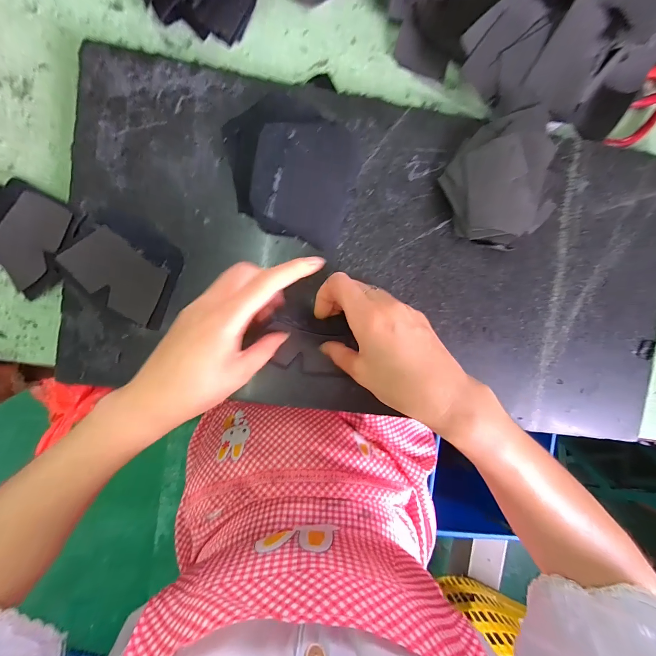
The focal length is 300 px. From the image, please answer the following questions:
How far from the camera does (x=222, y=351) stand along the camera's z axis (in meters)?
0.208

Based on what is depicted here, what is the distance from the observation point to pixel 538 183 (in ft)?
0.922

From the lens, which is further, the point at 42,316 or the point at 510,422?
the point at 42,316

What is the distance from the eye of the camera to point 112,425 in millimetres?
197

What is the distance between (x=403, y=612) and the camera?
19.0cm

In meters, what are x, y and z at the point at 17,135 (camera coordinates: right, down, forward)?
(-0.285, -0.177, 0.276)

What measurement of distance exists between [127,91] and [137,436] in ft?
0.945

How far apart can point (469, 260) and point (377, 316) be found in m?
0.147

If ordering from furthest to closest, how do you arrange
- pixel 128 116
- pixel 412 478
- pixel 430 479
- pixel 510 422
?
pixel 430 479 → pixel 412 478 → pixel 128 116 → pixel 510 422

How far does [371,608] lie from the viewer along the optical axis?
185mm

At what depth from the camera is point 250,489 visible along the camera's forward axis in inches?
12.92

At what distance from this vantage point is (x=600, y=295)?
12.24 inches

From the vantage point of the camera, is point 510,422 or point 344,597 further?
point 510,422

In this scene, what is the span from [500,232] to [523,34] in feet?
0.564

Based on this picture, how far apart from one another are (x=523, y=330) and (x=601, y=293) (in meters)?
0.092

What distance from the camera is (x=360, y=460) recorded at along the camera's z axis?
14.42 inches

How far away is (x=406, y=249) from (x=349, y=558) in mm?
267

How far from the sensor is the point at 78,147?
0.262 m

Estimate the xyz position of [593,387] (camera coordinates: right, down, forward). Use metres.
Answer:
(0.277, 0.062, 0.314)

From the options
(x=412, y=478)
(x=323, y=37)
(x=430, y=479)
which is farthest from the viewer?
(x=430, y=479)

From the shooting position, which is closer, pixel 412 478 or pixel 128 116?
pixel 128 116

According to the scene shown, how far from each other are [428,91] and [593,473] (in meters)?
1.401

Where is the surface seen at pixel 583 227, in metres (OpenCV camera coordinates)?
(0.260, -0.102, 0.306)
